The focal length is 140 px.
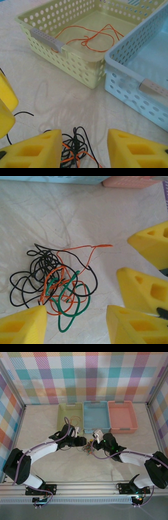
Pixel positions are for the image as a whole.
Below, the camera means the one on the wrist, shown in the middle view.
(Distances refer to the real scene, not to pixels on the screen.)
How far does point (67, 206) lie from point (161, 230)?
15.7cm

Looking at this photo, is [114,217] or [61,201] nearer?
[61,201]

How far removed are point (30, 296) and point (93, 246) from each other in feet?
0.463

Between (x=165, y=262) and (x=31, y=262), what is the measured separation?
0.507 ft

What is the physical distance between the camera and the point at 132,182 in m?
0.306

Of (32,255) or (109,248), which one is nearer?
(32,255)

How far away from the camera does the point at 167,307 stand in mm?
92

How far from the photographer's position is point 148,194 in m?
0.431

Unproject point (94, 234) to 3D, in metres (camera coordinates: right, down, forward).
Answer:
(0.019, -0.048, 0.265)

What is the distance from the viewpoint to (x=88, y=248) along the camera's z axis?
9.98 inches

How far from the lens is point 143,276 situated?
10.1 cm

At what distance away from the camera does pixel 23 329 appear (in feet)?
0.197

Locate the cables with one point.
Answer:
(56, 284)

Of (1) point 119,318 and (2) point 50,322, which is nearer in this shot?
(1) point 119,318

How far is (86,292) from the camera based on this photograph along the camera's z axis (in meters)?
0.243

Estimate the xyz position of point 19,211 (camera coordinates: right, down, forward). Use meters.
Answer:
(-0.085, -0.064, 0.176)

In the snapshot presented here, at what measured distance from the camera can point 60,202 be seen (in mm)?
219

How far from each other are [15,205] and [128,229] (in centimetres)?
26.2
